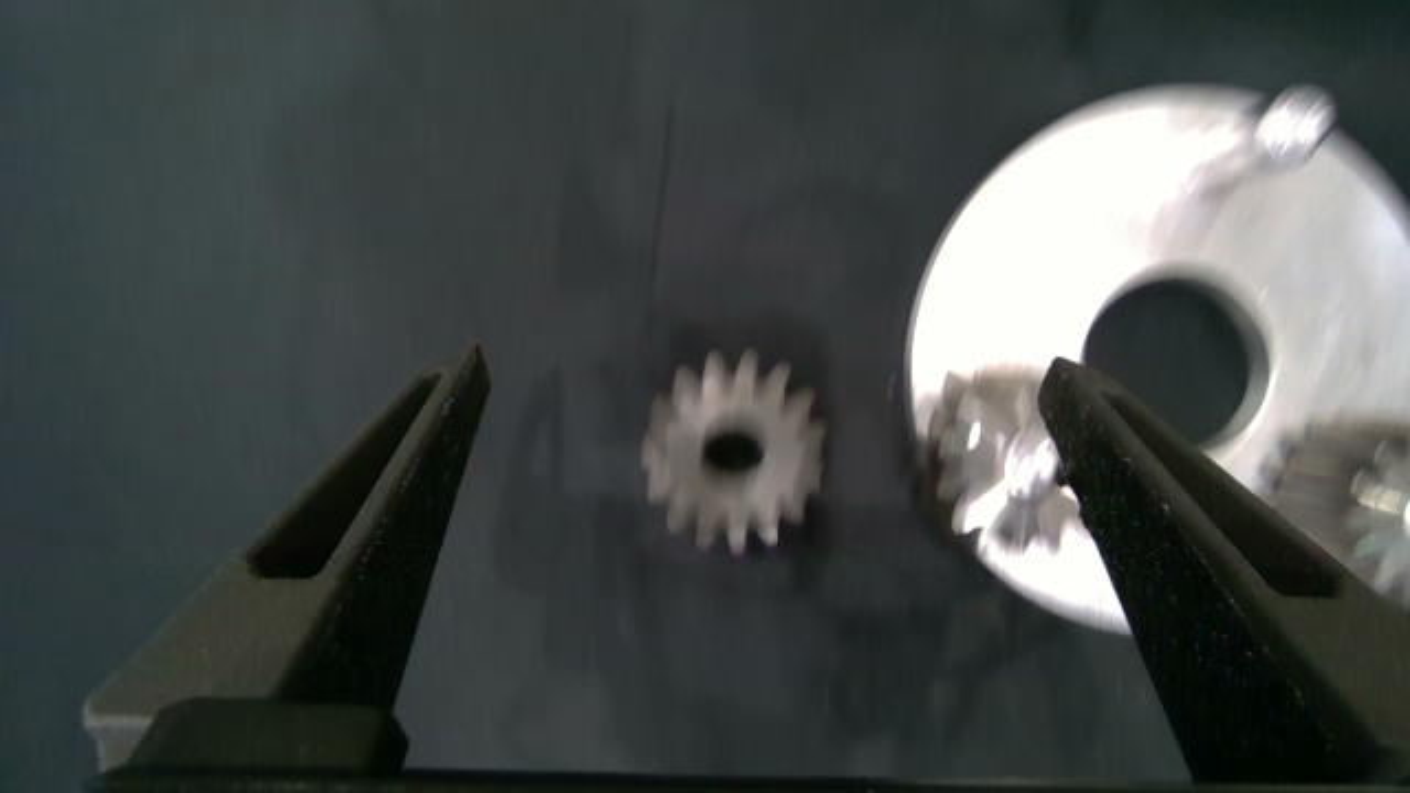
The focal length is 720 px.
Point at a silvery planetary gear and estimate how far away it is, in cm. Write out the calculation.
Pixel: (728, 496)
Opposite edges: (644, 452), (820, 452)
Size in the image = 820 - 644 = 176 px
True size: about 4.1 cm
Distance from the camera = focal length * true size / size in the image = 720 * 4.1 / 176 = 16.8 cm
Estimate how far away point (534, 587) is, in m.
0.193
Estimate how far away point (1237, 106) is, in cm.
18.7
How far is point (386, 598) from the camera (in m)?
0.086
